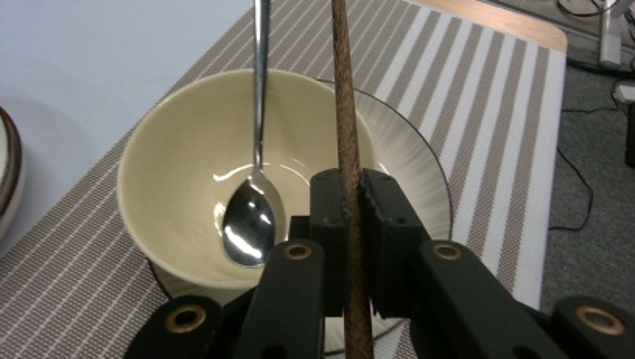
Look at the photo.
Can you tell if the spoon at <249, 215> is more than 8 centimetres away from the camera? Yep.
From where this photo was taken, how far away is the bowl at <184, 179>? 19.4 centimetres.
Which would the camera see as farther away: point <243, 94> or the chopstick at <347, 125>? Point <243, 94>.
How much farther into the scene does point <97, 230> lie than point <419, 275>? 14.2 centimetres.
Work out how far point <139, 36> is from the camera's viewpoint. 30.5 centimetres.
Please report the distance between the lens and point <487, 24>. 37.1 centimetres.
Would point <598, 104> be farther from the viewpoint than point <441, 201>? Yep.
